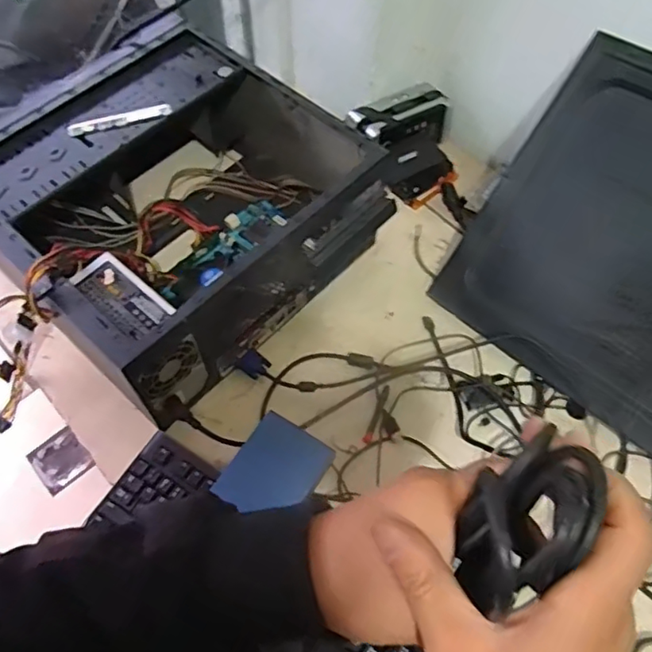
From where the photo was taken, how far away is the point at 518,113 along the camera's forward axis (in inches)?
33.70

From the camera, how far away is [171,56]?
0.803 meters

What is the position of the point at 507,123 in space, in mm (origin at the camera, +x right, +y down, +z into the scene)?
(262, -291, 872)

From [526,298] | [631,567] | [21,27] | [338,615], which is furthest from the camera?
[21,27]

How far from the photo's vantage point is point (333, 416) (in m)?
0.718

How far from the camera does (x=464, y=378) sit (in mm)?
740

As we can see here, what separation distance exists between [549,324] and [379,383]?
0.756 feet

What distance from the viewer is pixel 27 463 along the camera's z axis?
145.2cm

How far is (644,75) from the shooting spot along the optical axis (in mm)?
660

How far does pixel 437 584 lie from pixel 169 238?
727mm

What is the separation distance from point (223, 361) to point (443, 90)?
528 mm

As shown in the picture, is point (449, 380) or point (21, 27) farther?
point (21, 27)

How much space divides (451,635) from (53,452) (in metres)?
1.476

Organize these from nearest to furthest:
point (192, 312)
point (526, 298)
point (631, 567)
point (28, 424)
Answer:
point (631, 567) → point (192, 312) → point (526, 298) → point (28, 424)

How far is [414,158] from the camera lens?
0.879m

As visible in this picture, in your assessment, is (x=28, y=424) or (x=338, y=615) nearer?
(x=338, y=615)

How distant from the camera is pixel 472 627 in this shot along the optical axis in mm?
219

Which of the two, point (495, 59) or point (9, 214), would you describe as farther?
point (495, 59)

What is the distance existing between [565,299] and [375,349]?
247mm

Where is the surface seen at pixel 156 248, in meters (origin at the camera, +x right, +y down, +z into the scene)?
(-0.248, -0.110, 0.854)

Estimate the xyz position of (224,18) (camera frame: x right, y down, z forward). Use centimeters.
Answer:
(-16.0, -47.9, 94.1)

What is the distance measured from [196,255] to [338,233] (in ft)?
0.689

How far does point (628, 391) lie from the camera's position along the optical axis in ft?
2.278
